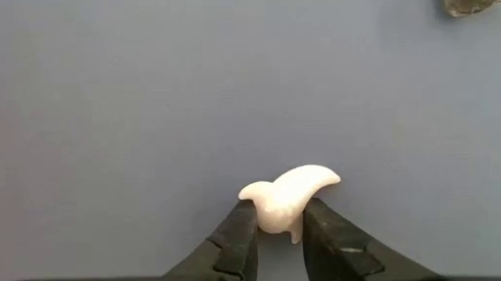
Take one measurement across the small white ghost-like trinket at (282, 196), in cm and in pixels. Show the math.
Actual span ~ 2.4 cm
Edge pixels: (262, 228), (304, 165)
Apparent span = sqrt((304 - 262)**2 + (228 - 165)**2) = 76 px
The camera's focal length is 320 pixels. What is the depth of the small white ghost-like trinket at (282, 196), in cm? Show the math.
Distance from the camera = focal length * actual span / apparent span = 320 * 2.4 / 76 = 10.1 cm
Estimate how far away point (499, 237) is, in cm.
10.5
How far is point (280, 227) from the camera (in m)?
0.10
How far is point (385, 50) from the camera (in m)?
0.10
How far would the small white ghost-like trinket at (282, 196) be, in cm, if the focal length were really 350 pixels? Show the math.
Distance from the camera = focal length * actual span / apparent span = 350 * 2.4 / 76 = 11.1 cm
